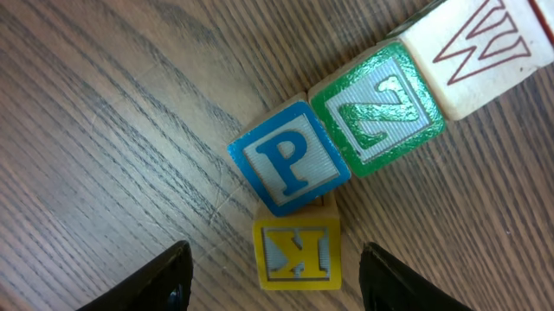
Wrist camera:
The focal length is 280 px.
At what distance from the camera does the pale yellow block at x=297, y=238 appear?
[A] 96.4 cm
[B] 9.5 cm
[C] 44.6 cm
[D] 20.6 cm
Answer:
B
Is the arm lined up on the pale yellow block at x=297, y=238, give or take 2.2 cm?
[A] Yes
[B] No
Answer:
A
